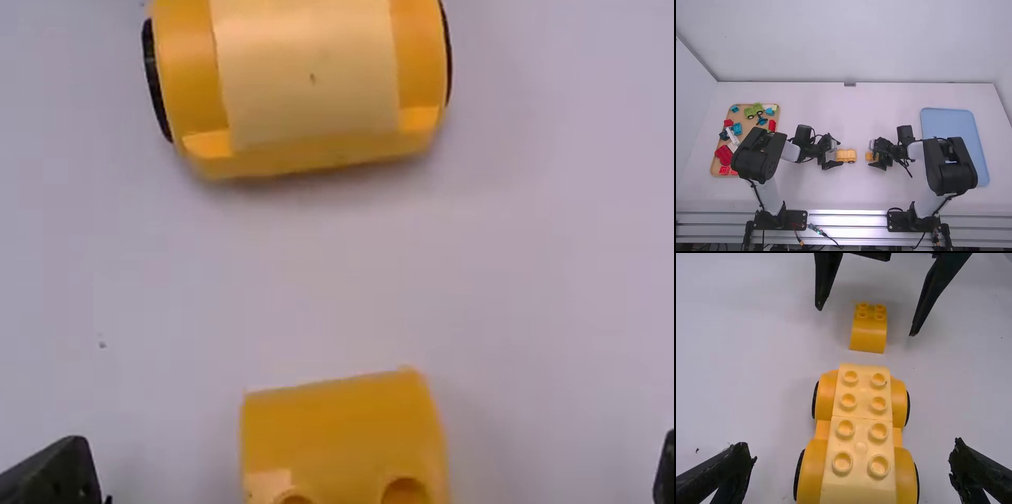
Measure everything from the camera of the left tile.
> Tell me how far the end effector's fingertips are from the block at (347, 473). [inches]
approx. 0.2 in
